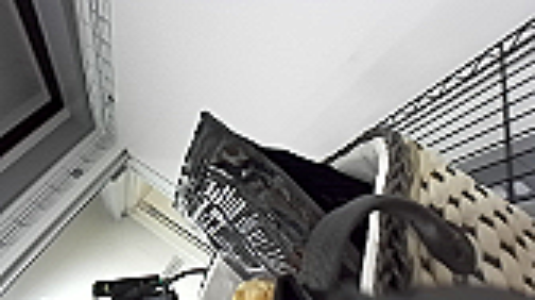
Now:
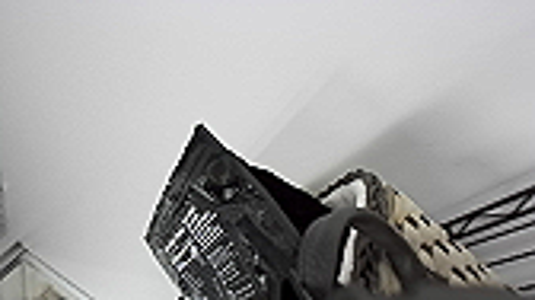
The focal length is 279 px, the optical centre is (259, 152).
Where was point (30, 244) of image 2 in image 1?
[135, 149]
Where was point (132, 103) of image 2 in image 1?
out of view
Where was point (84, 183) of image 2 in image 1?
[185, 80]
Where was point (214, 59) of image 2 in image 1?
out of view
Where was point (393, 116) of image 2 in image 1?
out of view
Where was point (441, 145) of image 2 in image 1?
out of view
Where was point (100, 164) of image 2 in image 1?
[200, 58]
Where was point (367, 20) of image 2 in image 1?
out of view
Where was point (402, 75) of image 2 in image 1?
out of view
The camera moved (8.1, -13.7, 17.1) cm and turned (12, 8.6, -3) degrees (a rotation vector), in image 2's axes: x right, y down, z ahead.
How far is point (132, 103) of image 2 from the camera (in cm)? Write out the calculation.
Match in image 1: out of view, so can't triangulate
Depth by eye ≈ 48.3 cm
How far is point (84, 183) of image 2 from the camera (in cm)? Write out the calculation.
Match in image 1: (185, 80)
Lens distortion: small
Corrected for the turn = (185, 80) rotated by (-12, -8.6, 3) degrees = (144, 133)
Parallax in x = 144 - 84 = 60 px
Pixels from centre = 144 - 259 = -115 px
Depth = (focal length × move right - pixels from centre × move ahead) / parallax = (279 × 8.1 - (-115) × 17.1) / 60 = (2259.9 - (-1966.5)) / 60 = 4226.4 / 60 = 70.4 cm
